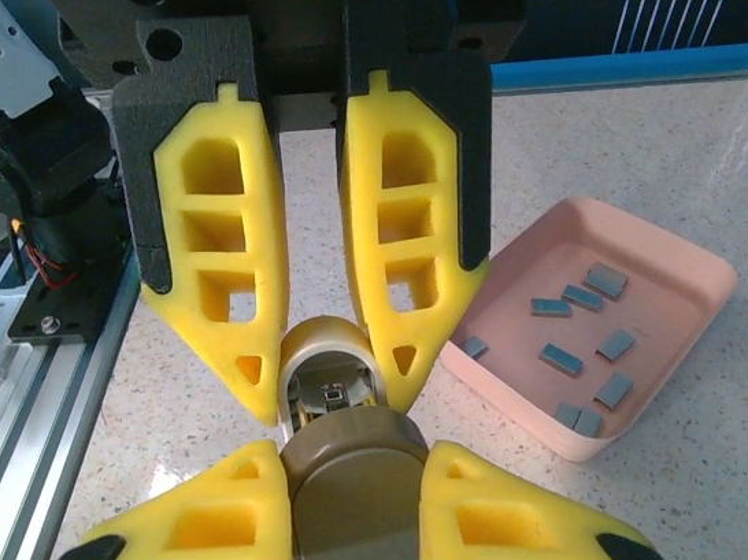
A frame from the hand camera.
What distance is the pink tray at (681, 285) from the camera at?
about 38.2 cm
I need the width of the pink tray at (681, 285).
about 13.5 cm
